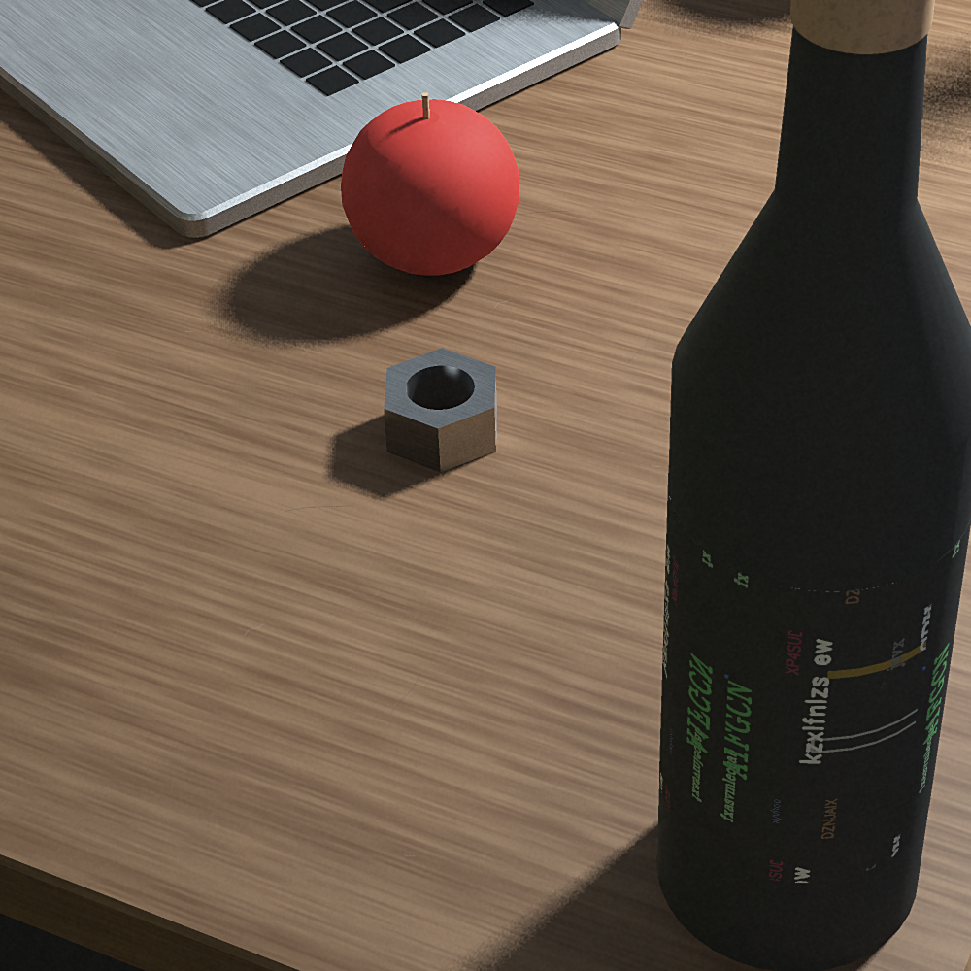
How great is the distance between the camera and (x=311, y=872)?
69.7 cm

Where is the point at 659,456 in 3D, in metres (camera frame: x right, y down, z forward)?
(0.061, -0.010, 0.830)

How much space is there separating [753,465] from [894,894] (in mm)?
171

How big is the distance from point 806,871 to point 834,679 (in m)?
0.075

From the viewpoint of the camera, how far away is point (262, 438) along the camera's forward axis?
33.20 inches

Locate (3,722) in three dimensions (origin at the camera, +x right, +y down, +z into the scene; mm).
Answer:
(-152, 75, 745)

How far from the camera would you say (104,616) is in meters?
0.779

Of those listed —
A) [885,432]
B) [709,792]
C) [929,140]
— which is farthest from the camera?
[929,140]

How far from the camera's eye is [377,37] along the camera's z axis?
1.018 m

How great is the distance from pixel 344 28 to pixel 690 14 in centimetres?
15.4

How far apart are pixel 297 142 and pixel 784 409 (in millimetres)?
462

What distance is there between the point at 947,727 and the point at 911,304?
0.235 meters

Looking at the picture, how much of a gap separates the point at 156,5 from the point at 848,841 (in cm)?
57.0

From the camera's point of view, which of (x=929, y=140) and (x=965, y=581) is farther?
(x=929, y=140)

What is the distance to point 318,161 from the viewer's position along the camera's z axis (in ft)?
3.122

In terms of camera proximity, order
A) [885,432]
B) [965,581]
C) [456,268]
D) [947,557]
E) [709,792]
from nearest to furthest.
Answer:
[885,432], [947,557], [709,792], [965,581], [456,268]

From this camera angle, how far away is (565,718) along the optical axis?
0.740 m

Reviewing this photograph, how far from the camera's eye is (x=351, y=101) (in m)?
0.983

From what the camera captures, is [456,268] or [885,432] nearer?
[885,432]

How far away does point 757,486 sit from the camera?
1.805 feet

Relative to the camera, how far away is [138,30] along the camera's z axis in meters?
1.029

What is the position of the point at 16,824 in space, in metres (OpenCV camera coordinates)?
(-0.141, 0.102, 0.714)
